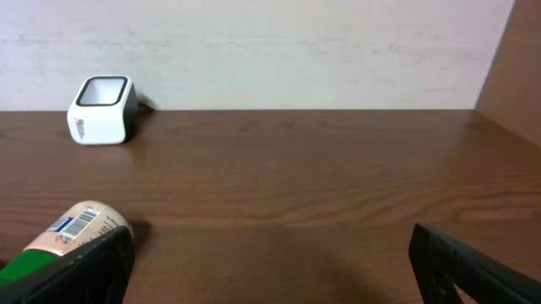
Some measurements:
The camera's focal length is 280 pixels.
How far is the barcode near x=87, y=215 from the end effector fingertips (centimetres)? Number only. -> 21.2
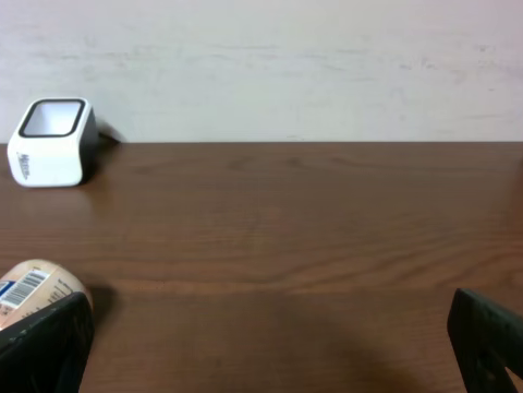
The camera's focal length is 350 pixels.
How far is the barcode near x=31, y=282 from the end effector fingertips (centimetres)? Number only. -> 21.0
